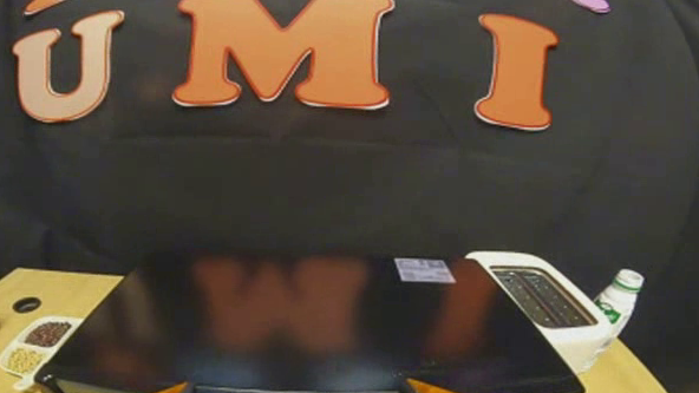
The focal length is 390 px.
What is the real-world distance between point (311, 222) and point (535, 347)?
54.0 centimetres

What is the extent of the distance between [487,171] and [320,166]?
315 millimetres

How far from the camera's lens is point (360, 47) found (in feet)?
2.072

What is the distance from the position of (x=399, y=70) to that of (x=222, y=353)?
23.35 inches

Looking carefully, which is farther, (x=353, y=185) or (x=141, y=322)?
(x=353, y=185)

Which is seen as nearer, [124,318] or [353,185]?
[124,318]

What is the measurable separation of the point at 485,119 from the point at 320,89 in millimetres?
303

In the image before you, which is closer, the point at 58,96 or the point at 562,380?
the point at 562,380

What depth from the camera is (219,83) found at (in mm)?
643

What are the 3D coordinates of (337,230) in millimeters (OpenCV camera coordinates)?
(-23, 75, 742)

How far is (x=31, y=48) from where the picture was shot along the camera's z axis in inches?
22.70

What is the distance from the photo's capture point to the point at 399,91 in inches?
25.98

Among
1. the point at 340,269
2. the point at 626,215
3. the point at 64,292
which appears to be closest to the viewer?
the point at 340,269

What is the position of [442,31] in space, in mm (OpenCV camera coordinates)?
(172, -344, 622)

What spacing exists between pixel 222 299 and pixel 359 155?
46.4cm

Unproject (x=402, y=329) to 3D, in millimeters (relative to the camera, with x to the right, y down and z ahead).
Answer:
(41, 109, 264)

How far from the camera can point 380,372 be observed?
0.216 m

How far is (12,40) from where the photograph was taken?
0.561m

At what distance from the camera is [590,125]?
679mm

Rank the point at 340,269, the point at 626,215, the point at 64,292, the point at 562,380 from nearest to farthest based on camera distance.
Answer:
the point at 562,380 → the point at 340,269 → the point at 64,292 → the point at 626,215

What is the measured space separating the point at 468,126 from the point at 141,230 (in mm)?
697

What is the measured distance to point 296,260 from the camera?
0.370 meters

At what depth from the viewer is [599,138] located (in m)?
0.687
